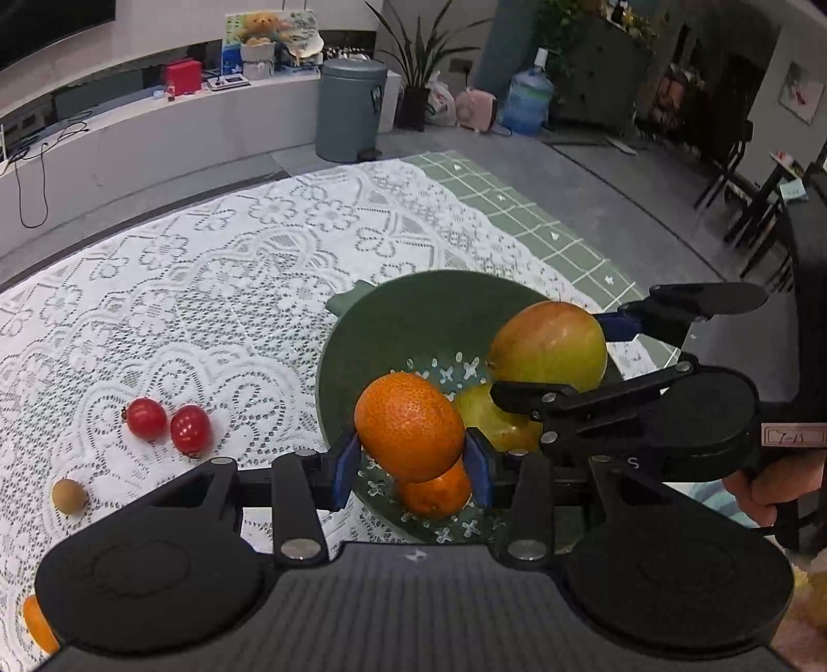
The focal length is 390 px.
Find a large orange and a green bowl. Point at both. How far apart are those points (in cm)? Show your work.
Large orange: at (409, 428), depth ~ 13.4 cm
Green bowl: at (432, 325), depth ~ 29.2 cm
Difference in the image plane ~ 4.7 cm
Depth difference = 29.2 - 13.4 = 15.8 cm
Straight-line distance = sqrt(difference in the image plane**2 + depth difference**2) = sqrt(4.7**2 + 15.8**2) = 16.5 cm
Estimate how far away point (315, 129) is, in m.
1.411
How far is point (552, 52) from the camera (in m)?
1.771
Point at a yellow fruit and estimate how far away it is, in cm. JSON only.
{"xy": [552, 341], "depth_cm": 19.5}
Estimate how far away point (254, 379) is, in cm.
27.9
